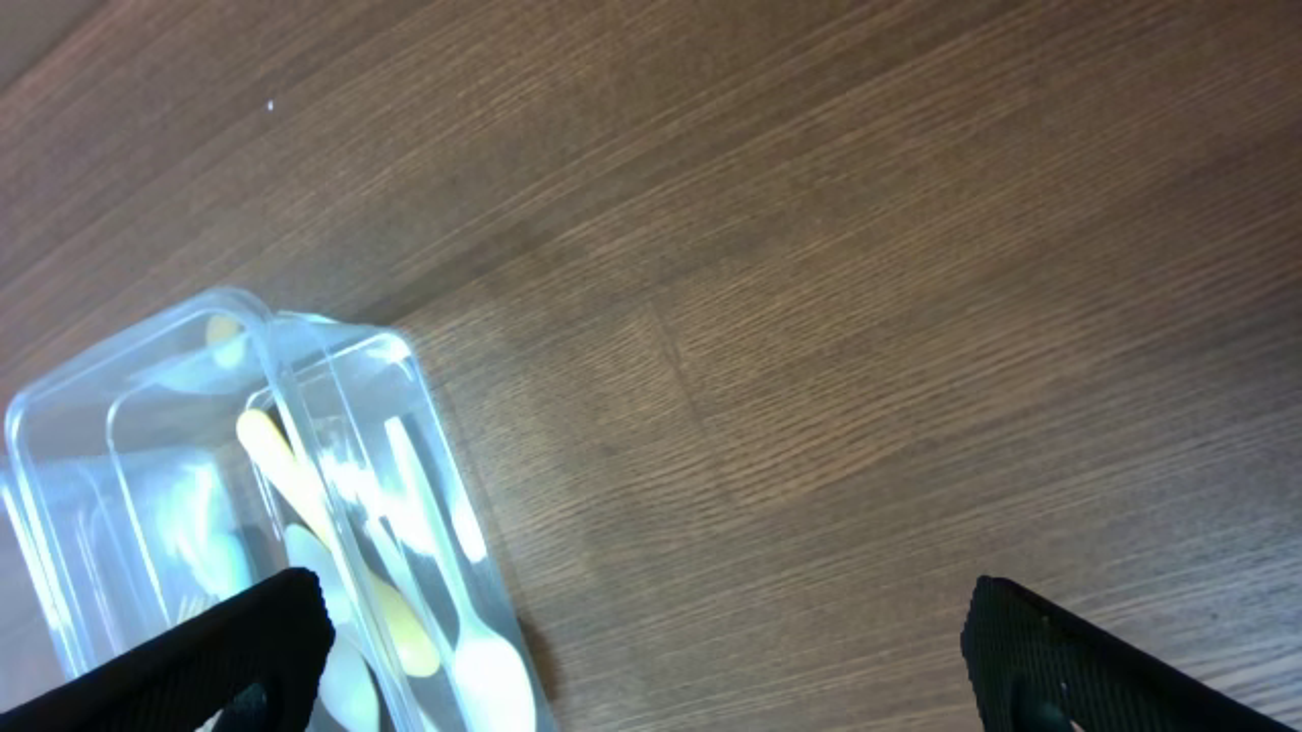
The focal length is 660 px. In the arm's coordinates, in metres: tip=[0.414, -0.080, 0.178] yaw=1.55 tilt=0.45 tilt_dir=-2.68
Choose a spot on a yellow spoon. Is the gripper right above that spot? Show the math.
Yellow spoon: at (259, 438)
Where the gripper would land: (744, 432)
Offset right in the image ≈ -0.235 m
Offset up in the image ≈ -0.010 m
Image right, in the arm's axes = (cos(yaw), sin(yaw)) = (cos(1.55), sin(1.55)) = (0.021, 1.000)
Image up, in the arm's axes = (-sin(yaw), cos(yaw)) = (-1.000, 0.021)
Move = offset right × image right + offset up × image up = -0.235 × (0.021, 1.000) + (-0.010) × (-1.000, 0.021) = (0.005, -0.235) m
New position = tip + move = (0.414, -0.080) + (0.005, -0.235) = (0.419, -0.315) m
Distance to move = √(0.005² + (-0.235)²) = 0.235 m
Lined up (within 0.02 m)? 0.235 ≥ 0.02, so no
